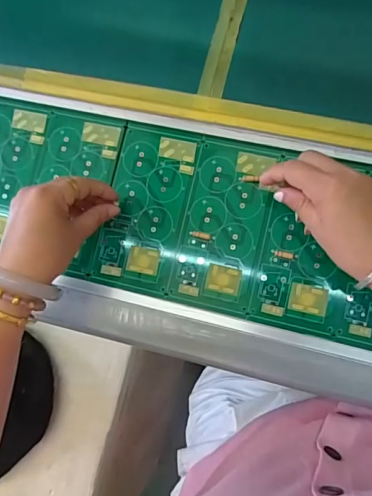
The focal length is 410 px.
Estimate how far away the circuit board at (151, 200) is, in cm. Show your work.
Edges: (164, 129), (125, 289)
True span ~ 16.2 cm
Apparent span = sqrt((164 - 125)**2 + (289 - 129)**2) = 165 px
Depth = focal length * true span / apparent span = 410 * 16.2 / 165 = 40.3 cm
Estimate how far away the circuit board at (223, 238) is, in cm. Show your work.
Edges: (238, 143), (205, 309)
True span ~ 16.1 cm
Apparent span = sqrt((238 - 205)**2 + (309 - 143)**2) = 169 px
Depth = focal length * true span / apparent span = 410 * 16.1 / 169 = 39.1 cm
